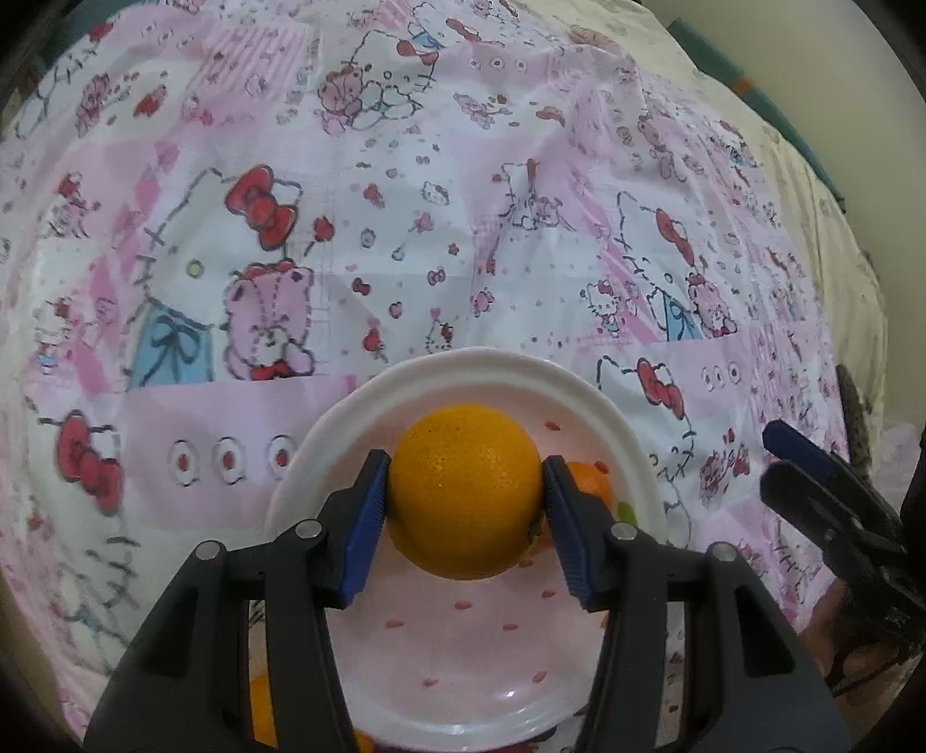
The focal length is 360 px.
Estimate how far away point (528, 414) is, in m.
0.174
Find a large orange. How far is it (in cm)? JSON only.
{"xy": [464, 471], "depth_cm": 9.9}
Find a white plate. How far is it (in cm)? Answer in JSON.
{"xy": [441, 665], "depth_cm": 12.7}
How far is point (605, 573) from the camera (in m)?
0.064
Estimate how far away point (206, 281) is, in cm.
13.0
